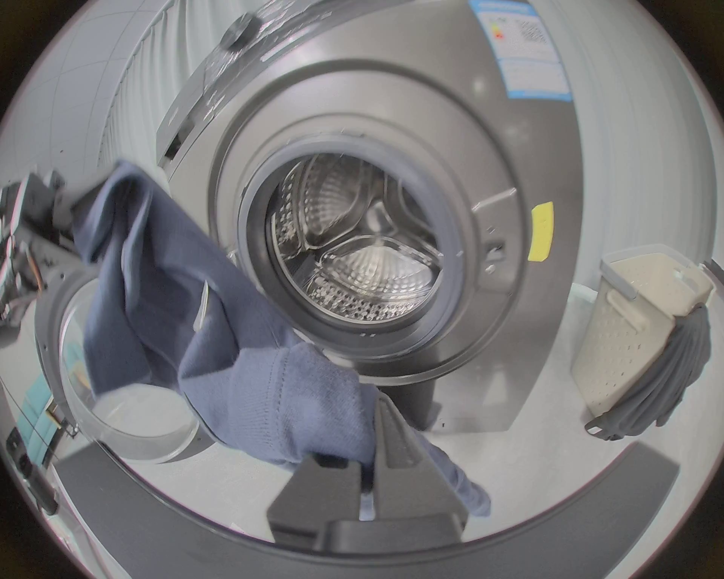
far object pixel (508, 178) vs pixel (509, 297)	pixel (509, 297)
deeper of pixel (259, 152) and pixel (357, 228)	pixel (357, 228)
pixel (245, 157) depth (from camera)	7.9 inches
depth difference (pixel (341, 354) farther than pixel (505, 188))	7.6 inches
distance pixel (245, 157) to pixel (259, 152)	1.0 inches
